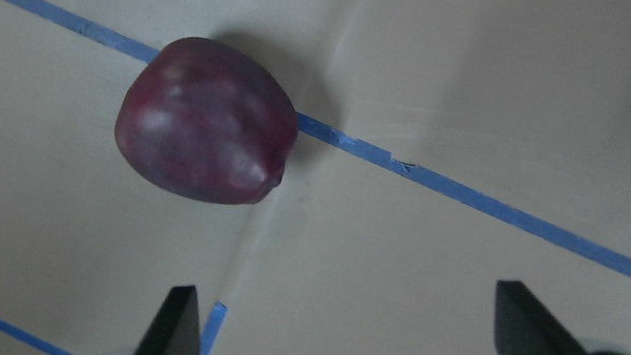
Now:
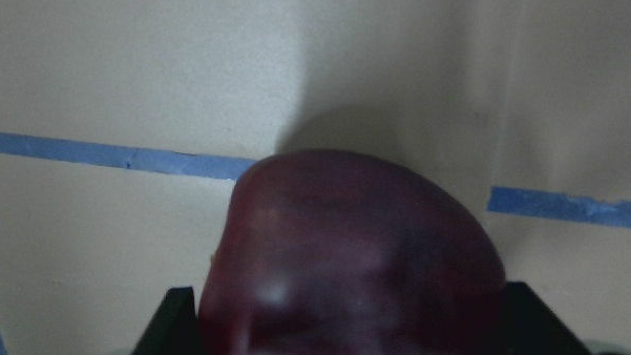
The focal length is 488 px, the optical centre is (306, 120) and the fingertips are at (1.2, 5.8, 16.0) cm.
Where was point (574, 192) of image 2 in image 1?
[337, 127]
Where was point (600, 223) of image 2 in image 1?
[344, 149]
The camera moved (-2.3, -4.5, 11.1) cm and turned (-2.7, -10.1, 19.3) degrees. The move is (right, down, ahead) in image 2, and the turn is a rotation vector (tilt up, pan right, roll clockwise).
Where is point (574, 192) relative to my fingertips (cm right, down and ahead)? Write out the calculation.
Same point in image 1: (337, 127)
Lens distortion: small
With the camera's turn undone = (337, 127) rotated by (2.7, 10.1, -19.3) degrees = (420, 79)
Shift in x = 420 - 574 = -154 px
Pixels from centre = 420 - 306 = 114 px
Depth = (focal length * move right - pixels from centre * move ahead) / shift = (488 * (-2.3) - 114 * 11.1) / (-154) = (-1122.4 - 1265.4) / (-154) = -2387.8 / (-154) = 15.5 cm
Right of the camera = (x - centre x) * depth / focal length = (574 - 306) * 15.5 / 488 = 8.5 cm
Down from the camera = (y - centre y) * depth / focal length = (192 - 120) * 15.5 / 488 = 2.3 cm
From the fingertips = (right, down, depth) - fingertips = (8.5, 2.3, 15.5) - (1.2, 5.8, 16.0) = (7.3, -3.5, -0.5) cm
Between the fingers? no
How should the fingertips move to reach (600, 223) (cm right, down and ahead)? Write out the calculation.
Same point in image 1: (344, 149)
Lens distortion: small
With the camera's turn undone = (344, 149) rotated by (2.7, 10.1, -19.3) degrees = (435, 98)
Shift in x = 435 - 600 = -165 px
Pixels from centre = 435 - 306 = 129 px
Depth = (focal length * move right - pixels from centre * move ahead) / shift = (488 * (-2.3) - 129 * 11.1) / (-165) = (-1122.4 - 1431.9) / (-165) = -2554.3 / (-165) = 15.5 cm
Right of the camera = (x - centre x) * depth / focal length = (600 - 306) * 15.5 / 488 = 9.3 cm
Down from the camera = (y - centre y) * depth / focal length = (223 - 120) * 15.5 / 488 = 3.3 cm
From the fingertips = (right, down, depth) - fingertips = (9.3, 3.3, 15.5) - (1.2, 5.8, 16.0) = (8.1, -2.5, -0.5) cm
Between the fingers? no
